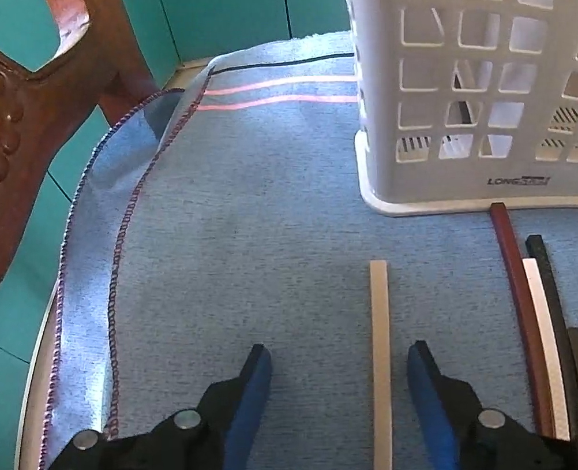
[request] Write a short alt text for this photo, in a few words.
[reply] Gripper over sticks on grey-blue cloth
[request] Need the farther of the pale stick at pixel [380, 384] and the point at [495, 210] from the camera.
[reply] the point at [495, 210]
[request] Let me know the depth of the white lattice basket at pixel [520, 66]. Report lengths in inches.
[reply] approximately 3.5 inches
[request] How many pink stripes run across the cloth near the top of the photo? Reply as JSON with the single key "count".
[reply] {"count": 2}
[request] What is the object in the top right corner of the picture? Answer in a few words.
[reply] A white plastic basket with square holes
